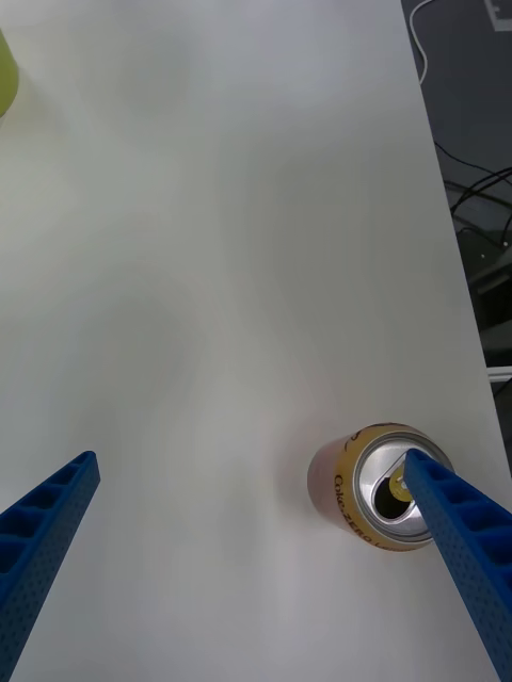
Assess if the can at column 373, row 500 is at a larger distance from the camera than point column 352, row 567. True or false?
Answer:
False.
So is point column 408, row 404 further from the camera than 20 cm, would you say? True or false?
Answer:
True.
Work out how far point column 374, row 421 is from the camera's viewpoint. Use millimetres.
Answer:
345 mm.
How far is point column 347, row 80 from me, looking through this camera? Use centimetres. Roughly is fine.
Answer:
46 cm.
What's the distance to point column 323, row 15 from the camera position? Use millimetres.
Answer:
490 mm.
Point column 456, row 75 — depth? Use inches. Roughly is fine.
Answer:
59 in.
